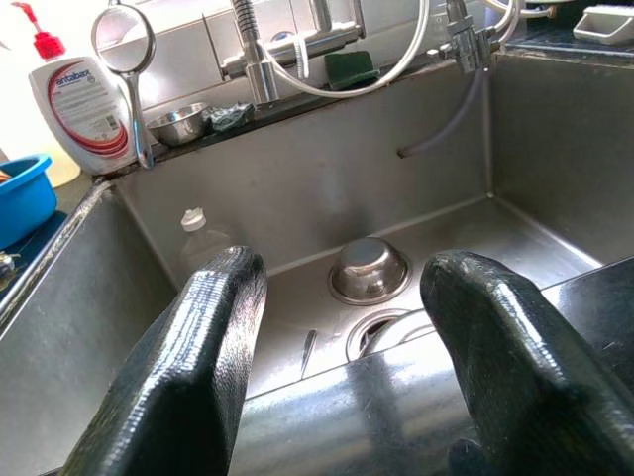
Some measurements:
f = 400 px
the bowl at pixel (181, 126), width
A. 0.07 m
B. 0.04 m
A

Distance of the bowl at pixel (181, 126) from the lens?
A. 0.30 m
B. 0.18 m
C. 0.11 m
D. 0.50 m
D

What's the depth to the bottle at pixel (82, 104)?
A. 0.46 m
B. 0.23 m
A

